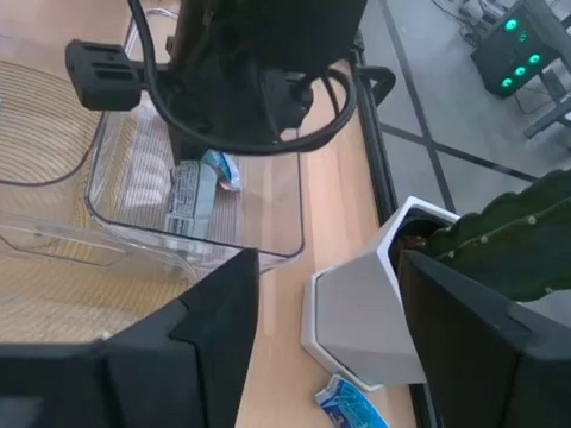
[request] Between the surface at (440, 193) and the surface at (95, 337), which is at greater depth?
(a) the surface at (95, 337)
(b) the surface at (440, 193)
[reply] b
[request] Could you check which is nearer to the camera, the surface at (553, 208) or the surface at (518, 194)?
(a) the surface at (518, 194)
(b) the surface at (553, 208)
[reply] b
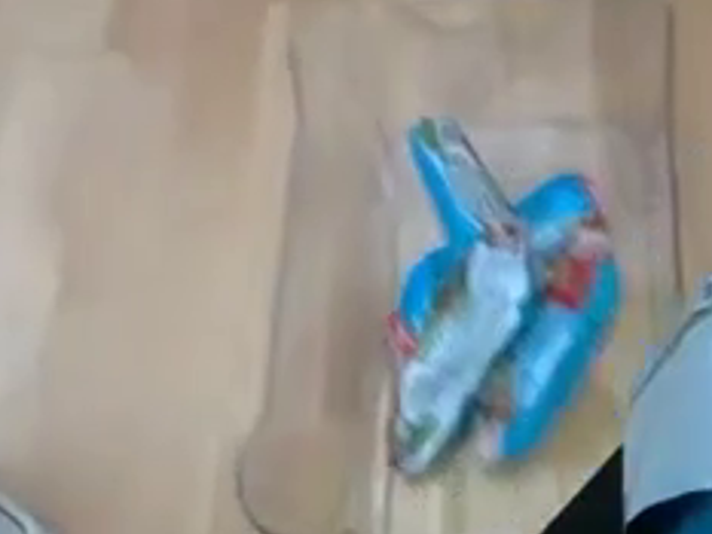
[request] Between the surface at (181, 193) and the surface at (682, 248), which is at greater depth?
(a) the surface at (682, 248)
(b) the surface at (181, 193)
[reply] b
[request] Could you check which is nearer to the camera, the surface at (551, 395) or the surface at (576, 111)?
(a) the surface at (551, 395)
(b) the surface at (576, 111)
[reply] a
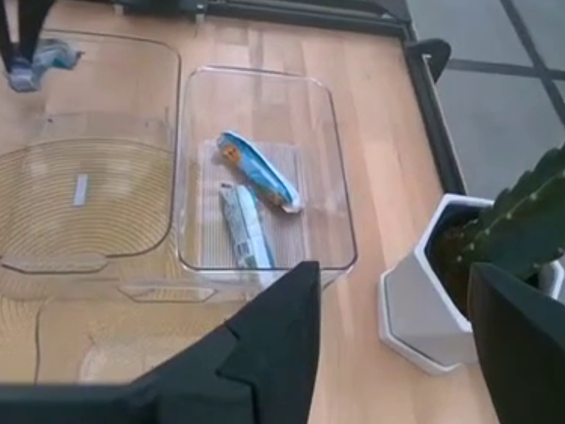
[request] Between the surface at (538, 124) and the surface at (526, 359), which is at greater depth?
(a) the surface at (538, 124)
(b) the surface at (526, 359)
[reply] a
[request] Could you check which is nearer to the camera, the surface at (519, 64) or the surface at (503, 175)?
(a) the surface at (519, 64)
(b) the surface at (503, 175)
[reply] b
